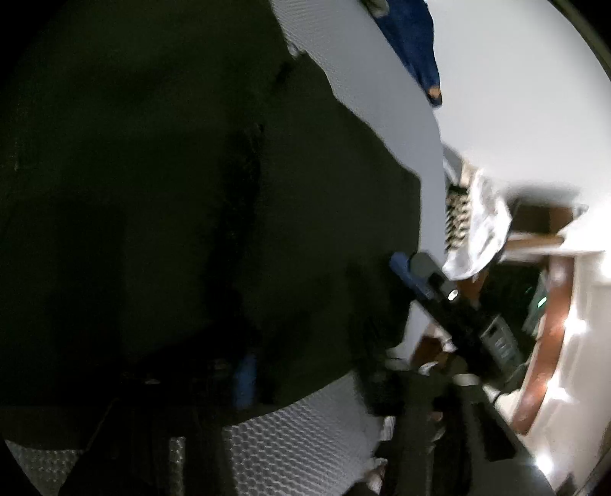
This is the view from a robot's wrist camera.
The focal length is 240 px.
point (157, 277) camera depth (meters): 0.083
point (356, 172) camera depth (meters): 0.183
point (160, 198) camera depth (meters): 0.080
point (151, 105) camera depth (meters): 0.067
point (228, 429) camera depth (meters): 0.109
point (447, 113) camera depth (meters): 0.599
